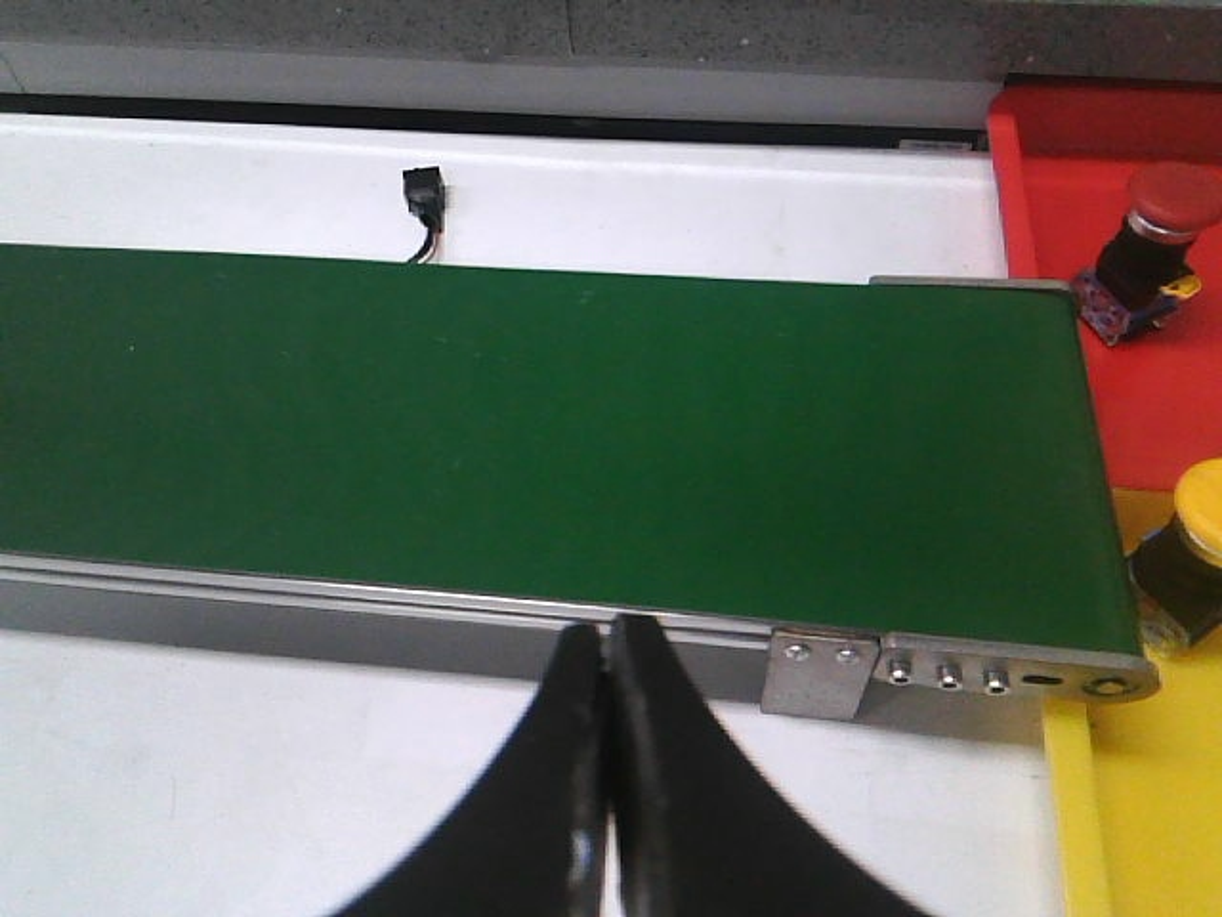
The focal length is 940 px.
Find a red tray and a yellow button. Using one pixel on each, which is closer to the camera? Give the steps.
Red tray: pixel (1070, 172), depth ≈ 50.0 cm
Yellow button: pixel (1200, 520), depth ≈ 29.9 cm
Compare the depths: 29.9 < 50.0
Closer to the camera: yellow button
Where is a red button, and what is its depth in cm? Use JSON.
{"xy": [1156, 211], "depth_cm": 37.7}
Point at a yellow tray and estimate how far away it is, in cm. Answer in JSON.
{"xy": [1146, 822], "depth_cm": 31.4}
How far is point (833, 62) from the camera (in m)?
0.478
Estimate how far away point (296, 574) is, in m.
0.317
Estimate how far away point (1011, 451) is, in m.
0.324
